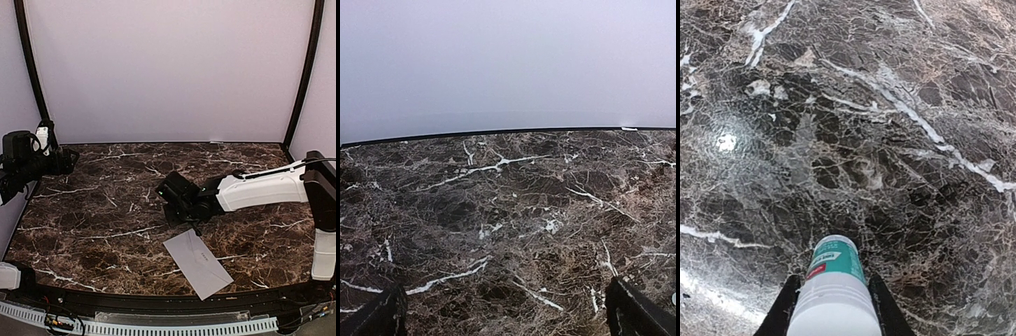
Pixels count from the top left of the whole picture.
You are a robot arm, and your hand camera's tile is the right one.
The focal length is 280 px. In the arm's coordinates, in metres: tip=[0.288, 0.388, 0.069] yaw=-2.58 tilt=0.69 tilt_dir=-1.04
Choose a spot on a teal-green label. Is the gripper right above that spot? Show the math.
Teal-green label: at (835, 267)
Where the gripper would land: (833, 285)
Error right in the image ≈ -0.001 m
Error up in the image ≈ 0.009 m
Image right, in the arm's axes = (cos(yaw), sin(yaw)) = (cos(-2.58), sin(-2.58)) = (-0.846, -0.533)
Image up, in the arm's axes = (-sin(yaw), cos(yaw)) = (0.533, -0.846)
Move = error right × image right + error up × image up = -0.001 × (-0.846, -0.533) + 0.009 × (0.533, -0.846) = (0.006, -0.007) m
Target = tip + move = (0.288, 0.388) + (0.006, -0.007) = (0.294, 0.381) m
Distance to move = √(0.006² + (-0.007)²) = 0.009 m
Lined up (within 0.02 m)? 0.009 < 0.02, so yes
